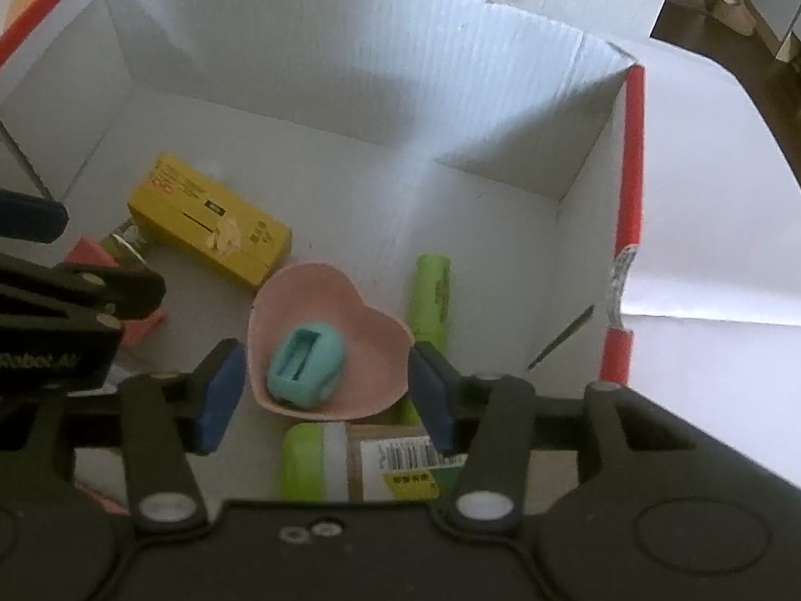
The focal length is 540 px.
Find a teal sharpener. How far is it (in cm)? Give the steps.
Location: (306, 365)
Edges: (288, 405), (328, 323)
Apparent span = sqrt((328 - 288)^2 + (405 - 323)^2) = 91 px
Real span: about 3.8 cm
Depth = focal length * real span / apparent span = 540 * 3.8 / 91 = 22.5 cm
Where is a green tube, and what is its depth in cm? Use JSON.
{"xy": [430, 306], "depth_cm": 23.3}
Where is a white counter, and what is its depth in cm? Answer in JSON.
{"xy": [722, 183], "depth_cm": 30.3}
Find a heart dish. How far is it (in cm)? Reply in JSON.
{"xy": [373, 350], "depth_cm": 22.1}
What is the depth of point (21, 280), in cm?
11.8
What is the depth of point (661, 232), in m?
0.279
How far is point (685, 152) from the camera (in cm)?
31.9
